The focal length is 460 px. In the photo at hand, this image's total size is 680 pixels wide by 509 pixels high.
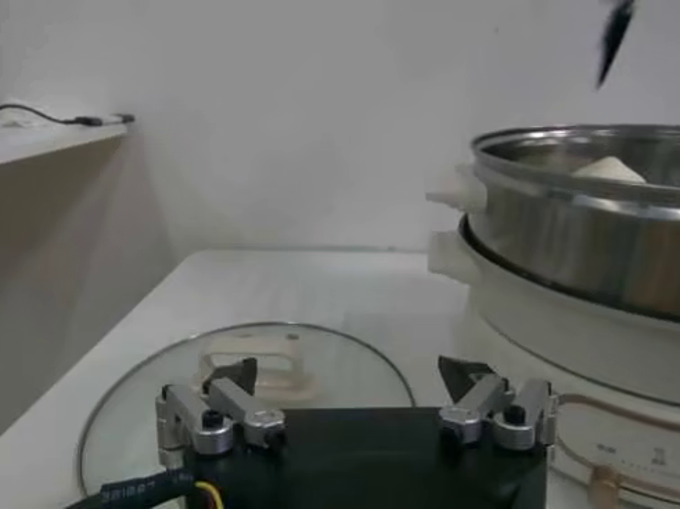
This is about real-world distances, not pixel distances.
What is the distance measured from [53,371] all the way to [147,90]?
61.4 cm

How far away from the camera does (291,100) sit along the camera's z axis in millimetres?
680

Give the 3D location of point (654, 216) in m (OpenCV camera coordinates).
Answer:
(0.164, -0.020, 0.241)

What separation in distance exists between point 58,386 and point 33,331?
55.4 cm

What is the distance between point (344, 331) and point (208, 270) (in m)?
0.266

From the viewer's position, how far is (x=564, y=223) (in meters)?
0.276

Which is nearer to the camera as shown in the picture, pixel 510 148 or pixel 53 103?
pixel 510 148

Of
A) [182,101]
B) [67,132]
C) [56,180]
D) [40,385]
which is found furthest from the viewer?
[40,385]

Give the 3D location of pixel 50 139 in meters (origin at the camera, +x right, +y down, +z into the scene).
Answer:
(-0.372, -0.148, 0.569)

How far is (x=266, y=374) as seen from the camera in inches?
15.01

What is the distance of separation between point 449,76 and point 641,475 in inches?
20.80

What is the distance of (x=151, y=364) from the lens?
1.519ft

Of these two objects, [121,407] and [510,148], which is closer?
[121,407]

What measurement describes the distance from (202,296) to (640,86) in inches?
25.81

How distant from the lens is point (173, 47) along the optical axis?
0.670 meters

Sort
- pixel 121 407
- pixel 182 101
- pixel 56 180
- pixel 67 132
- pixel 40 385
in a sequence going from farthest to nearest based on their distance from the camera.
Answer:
pixel 40 385
pixel 56 180
pixel 182 101
pixel 67 132
pixel 121 407

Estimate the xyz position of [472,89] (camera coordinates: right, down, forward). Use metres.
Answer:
(0.187, -0.233, 0.649)

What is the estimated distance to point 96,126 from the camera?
2.144ft

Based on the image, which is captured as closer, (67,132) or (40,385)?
(67,132)

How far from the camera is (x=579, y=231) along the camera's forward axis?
270mm

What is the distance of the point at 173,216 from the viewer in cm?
76.5

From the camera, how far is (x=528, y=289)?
0.309 metres

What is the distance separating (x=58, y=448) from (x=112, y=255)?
19.69 inches
